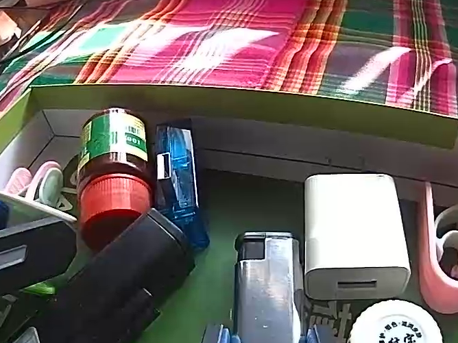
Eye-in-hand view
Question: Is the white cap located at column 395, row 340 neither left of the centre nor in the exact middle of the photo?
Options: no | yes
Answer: yes

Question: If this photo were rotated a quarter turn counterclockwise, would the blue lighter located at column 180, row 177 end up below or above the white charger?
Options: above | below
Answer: below

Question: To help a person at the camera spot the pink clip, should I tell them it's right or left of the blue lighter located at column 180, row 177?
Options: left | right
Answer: right

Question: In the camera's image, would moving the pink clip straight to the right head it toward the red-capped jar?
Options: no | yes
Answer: no

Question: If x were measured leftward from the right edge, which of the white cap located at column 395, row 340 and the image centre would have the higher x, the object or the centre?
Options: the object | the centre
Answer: the centre

